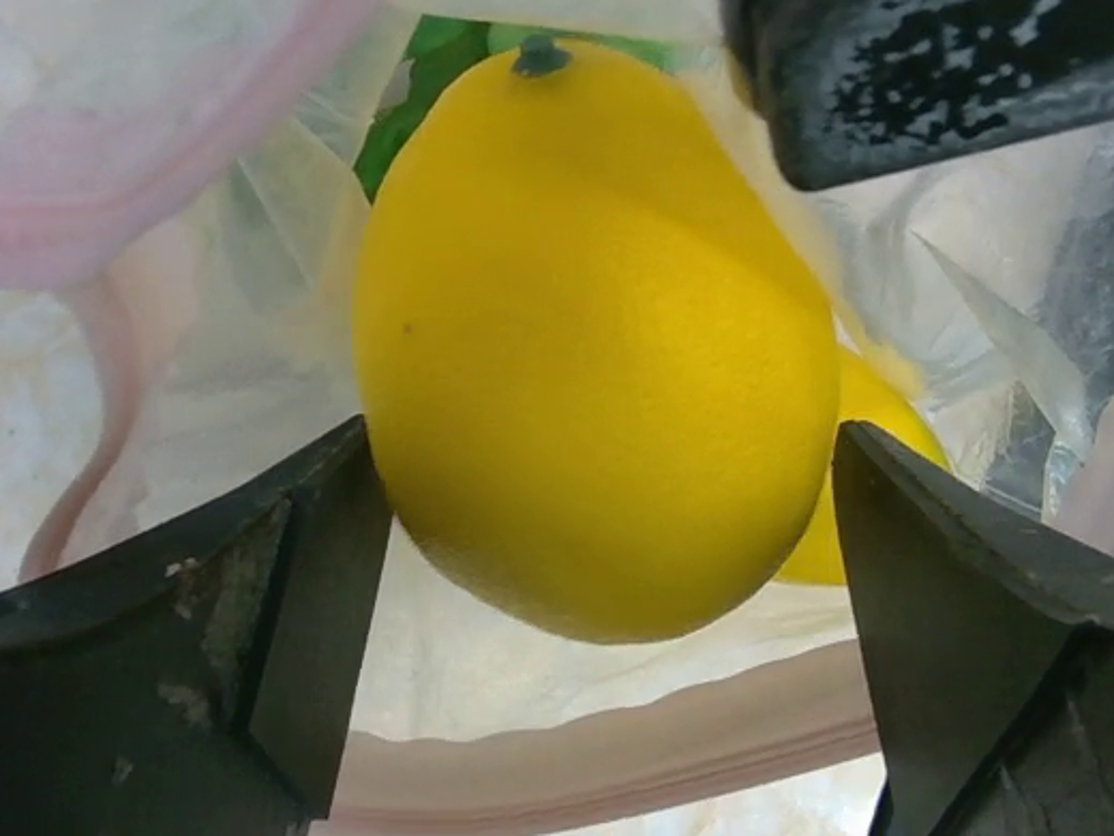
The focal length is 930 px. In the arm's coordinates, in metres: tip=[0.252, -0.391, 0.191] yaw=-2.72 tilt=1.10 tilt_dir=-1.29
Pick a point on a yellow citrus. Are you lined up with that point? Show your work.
Yellow citrus: pixel (594, 326)
Where the gripper would land if lowered vertically: (606, 446)
Offset right in the picture ≈ -0.014 m
Offset up in the picture ≈ 0.010 m
Picture right, in the arm's axes = (cos(yaw), sin(yaw)) = (cos(-2.72), sin(-2.72)) = (-0.912, -0.409)
Picture up, in the arm's axes = (-sin(yaw), cos(yaw)) = (0.409, -0.912)
Move = offset right × picture right + offset up × picture up = -0.014 × (-0.912, -0.409) + 0.010 × (0.409, -0.912) = (0.017, -0.003) m
New position = tip + move = (0.252, -0.391) + (0.017, -0.003) = (0.269, -0.394) m
Length of the move = √(0.017² + (-0.003)²) = 0.017 m
Lined up (within 0.02 m)? 0.017 < 0.02, so yes
